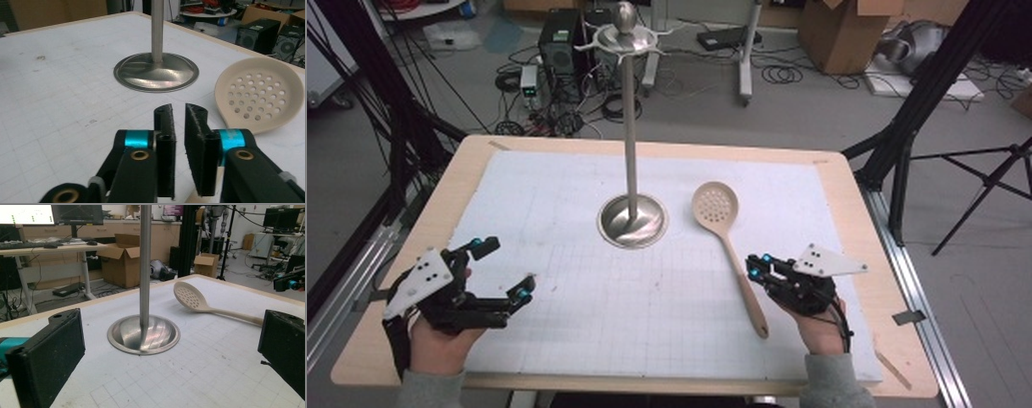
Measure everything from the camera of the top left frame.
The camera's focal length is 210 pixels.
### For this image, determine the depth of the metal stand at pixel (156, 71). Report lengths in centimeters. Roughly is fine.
It's roughly 35 centimeters from the lens.

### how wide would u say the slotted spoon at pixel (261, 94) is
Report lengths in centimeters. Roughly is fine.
10 centimeters, roughly.

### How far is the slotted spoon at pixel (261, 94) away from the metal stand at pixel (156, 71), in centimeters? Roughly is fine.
Estimated: 17 centimeters.

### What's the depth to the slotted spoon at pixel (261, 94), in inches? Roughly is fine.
Its depth is about 10 inches.

